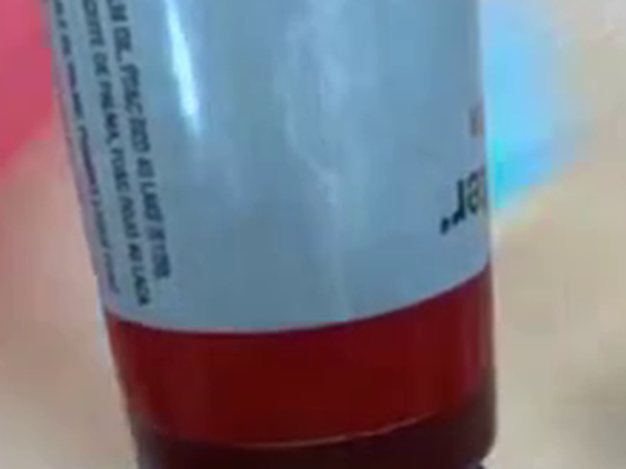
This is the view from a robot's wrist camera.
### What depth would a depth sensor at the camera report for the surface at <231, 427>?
~2.9 inches

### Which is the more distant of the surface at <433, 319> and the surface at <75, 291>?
The surface at <75, 291>

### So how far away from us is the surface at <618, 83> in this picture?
~11.4 inches

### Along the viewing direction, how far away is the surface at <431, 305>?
~3.0 inches

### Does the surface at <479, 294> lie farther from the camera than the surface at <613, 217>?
No

